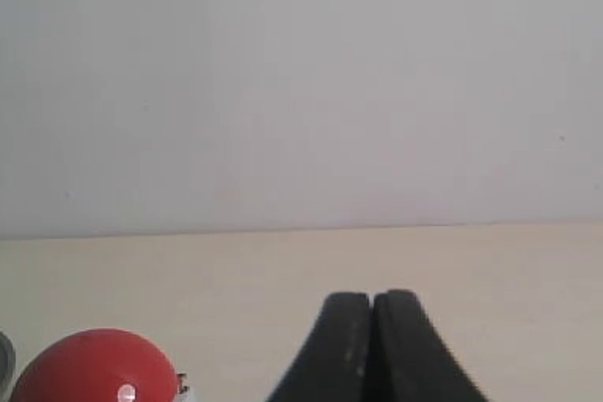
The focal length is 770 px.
- Need the left-right offset of the red button at pixel (102, 383) wrt the fingertips. In cm, please.
- 13.4 cm left
- How far is the red button at pixel (102, 383) in front of your fingers, counting only the direction they point in cm?
- around 23.5 cm
- Tell me the up/down offset of the red button at pixel (102, 383) relative to the end effector's line of sight in the wrist image. In cm, please.
- 19.0 cm down
